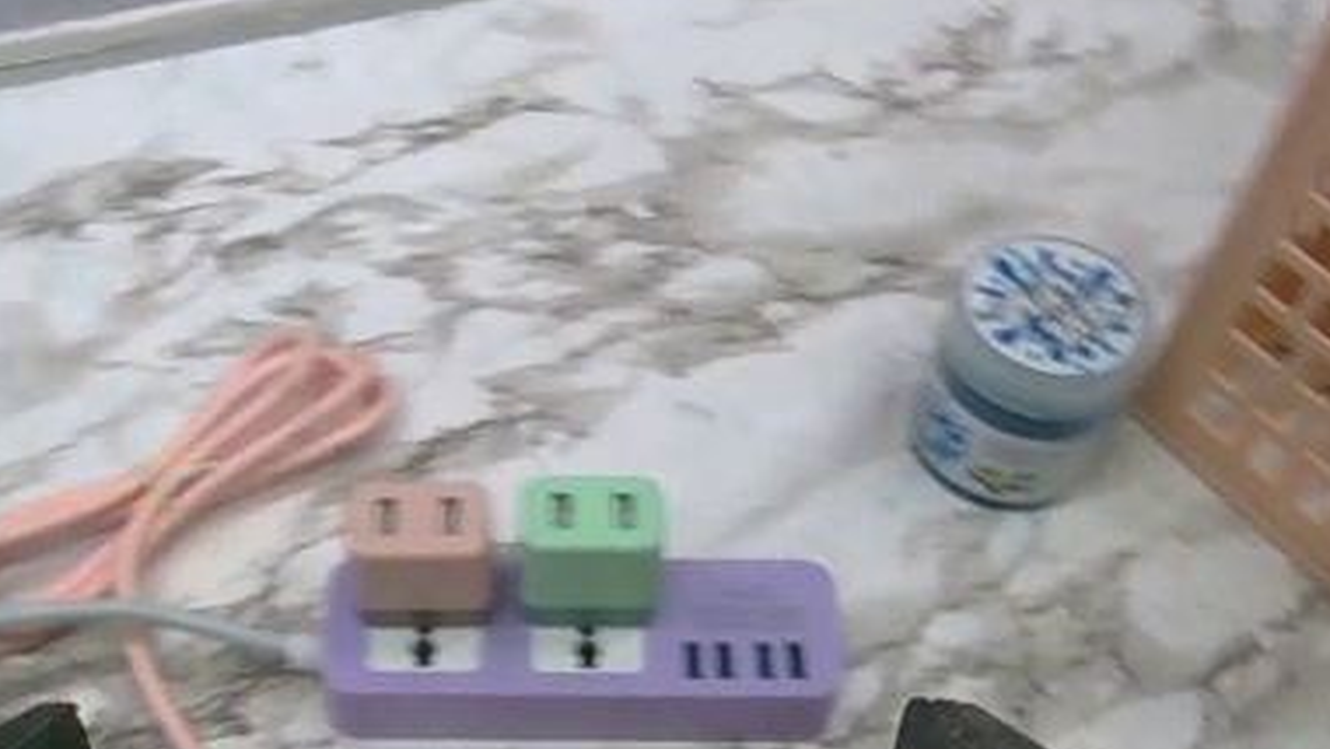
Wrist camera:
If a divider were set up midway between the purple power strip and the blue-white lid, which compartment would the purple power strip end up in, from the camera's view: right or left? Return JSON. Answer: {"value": "left"}
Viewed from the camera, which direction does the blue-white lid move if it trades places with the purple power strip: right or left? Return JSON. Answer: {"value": "left"}
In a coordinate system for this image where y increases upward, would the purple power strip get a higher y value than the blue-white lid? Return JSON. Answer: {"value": "no"}
